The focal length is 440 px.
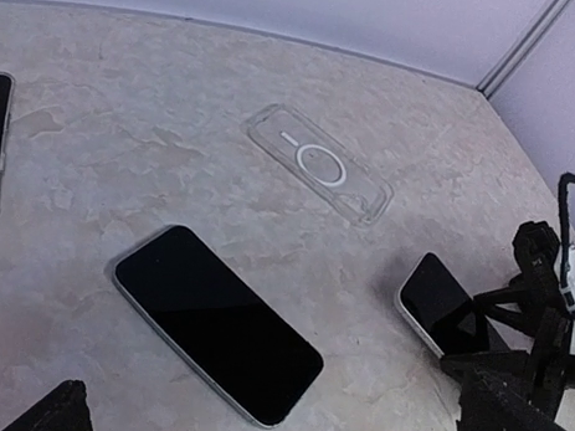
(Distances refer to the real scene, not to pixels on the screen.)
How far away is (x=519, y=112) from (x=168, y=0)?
2.349 feet

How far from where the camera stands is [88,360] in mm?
233

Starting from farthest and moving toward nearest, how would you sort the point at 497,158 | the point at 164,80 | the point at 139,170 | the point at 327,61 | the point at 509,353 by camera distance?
the point at 497,158 → the point at 327,61 → the point at 164,80 → the point at 139,170 → the point at 509,353

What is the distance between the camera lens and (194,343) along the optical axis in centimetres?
26.3

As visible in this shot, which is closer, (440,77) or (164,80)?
(164,80)

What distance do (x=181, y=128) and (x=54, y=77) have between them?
13.0cm

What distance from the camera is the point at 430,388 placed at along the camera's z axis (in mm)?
330

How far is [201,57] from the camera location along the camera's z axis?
17.97 inches

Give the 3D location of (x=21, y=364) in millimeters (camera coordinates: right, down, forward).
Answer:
(-151, 88, 211)

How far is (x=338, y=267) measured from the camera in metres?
0.365

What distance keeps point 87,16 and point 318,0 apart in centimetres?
31.9

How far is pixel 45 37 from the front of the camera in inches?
14.51

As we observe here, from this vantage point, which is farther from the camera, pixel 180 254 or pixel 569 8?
pixel 569 8

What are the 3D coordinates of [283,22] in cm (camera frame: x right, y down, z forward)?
(-0.4, -27.2, 58.2)

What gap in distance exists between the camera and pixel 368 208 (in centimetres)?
42.7

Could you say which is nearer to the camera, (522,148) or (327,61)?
(327,61)

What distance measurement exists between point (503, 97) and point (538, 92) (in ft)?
0.290

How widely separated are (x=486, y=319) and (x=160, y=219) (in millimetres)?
295

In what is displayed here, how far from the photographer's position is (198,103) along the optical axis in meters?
0.407

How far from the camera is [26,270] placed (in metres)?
0.244

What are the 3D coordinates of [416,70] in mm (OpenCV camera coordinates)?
(240, -264, 754)

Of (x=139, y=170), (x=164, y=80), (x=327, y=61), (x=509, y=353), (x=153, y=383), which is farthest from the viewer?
(x=327, y=61)

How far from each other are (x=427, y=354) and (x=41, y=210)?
32.4cm
